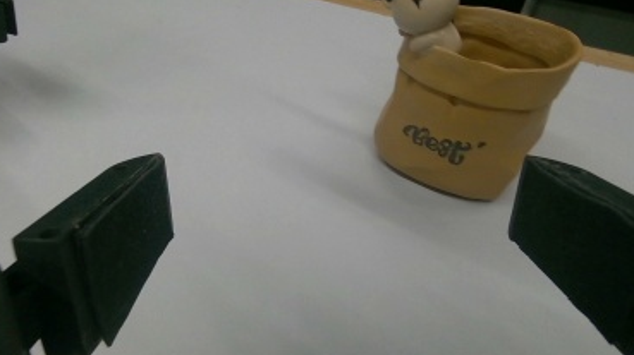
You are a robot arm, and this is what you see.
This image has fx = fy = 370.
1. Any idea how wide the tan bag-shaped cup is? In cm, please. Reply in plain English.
Approximately 7.3 cm.
